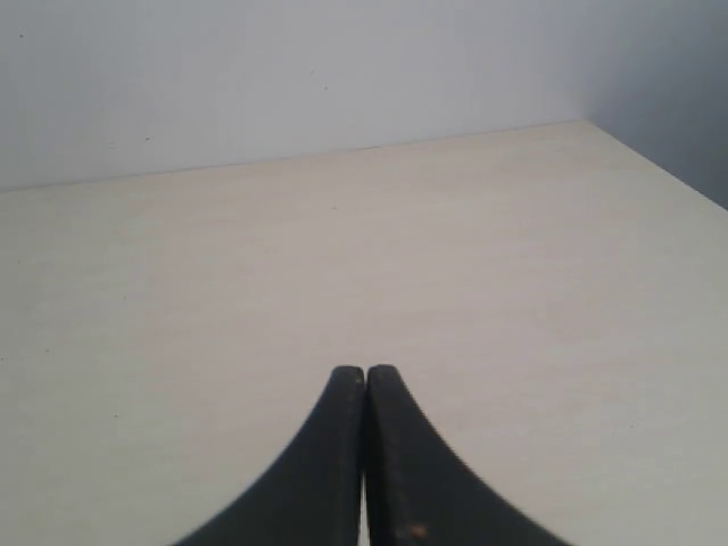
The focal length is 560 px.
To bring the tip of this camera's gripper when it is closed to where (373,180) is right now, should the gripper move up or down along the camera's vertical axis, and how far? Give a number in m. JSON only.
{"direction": "up", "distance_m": 0.109}

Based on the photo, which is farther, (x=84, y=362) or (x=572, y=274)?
(x=572, y=274)

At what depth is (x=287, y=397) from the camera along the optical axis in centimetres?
35.7

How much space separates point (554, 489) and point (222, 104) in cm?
49.8

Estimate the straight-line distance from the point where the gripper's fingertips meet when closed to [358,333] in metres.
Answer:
0.284

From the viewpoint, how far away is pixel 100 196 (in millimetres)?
609

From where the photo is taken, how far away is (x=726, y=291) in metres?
0.423

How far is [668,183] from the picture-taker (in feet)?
1.862

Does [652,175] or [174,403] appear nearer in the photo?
[174,403]

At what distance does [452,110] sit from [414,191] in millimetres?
148

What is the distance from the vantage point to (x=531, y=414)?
336mm

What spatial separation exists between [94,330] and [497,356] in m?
0.294

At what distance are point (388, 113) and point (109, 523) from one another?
49.9 centimetres

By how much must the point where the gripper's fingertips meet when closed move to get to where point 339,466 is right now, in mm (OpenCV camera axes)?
(-3, -2, -42)

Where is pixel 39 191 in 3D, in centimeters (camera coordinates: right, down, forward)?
(-35.7, -6.6, 62.5)

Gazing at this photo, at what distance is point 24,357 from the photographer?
401 mm

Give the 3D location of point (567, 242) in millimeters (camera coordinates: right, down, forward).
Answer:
(177, -8, 486)

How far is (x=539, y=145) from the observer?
0.662m

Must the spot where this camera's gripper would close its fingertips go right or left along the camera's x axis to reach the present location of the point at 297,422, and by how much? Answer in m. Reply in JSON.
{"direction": "left", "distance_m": 0.039}

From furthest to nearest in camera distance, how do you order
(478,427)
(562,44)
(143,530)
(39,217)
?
(562,44), (39,217), (478,427), (143,530)

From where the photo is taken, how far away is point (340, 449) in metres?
0.083

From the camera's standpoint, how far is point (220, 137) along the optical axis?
2.088 feet

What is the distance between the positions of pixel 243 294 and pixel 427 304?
0.146m

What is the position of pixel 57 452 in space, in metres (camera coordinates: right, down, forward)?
(-0.179, 0.118, 0.332)

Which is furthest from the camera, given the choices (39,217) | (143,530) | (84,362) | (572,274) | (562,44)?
(562,44)

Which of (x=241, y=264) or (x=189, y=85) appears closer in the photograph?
(x=241, y=264)

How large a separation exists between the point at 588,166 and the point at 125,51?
1.623 feet
